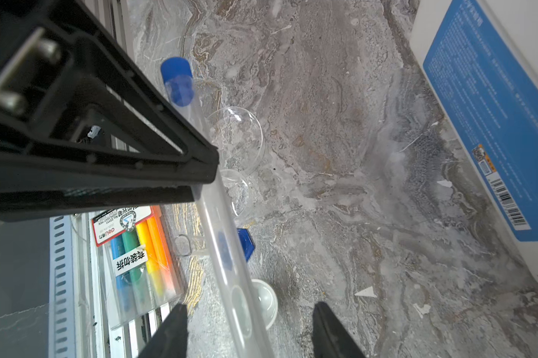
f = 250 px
Q: Is the gripper more to the left than the white bin at x=519, y=38 is? Write 1 for yes and 0 for no.
A: 1
Q: What is the remaining forward travel for the fingers to reach the white bin at x=519, y=38?
A: 112 millimeters
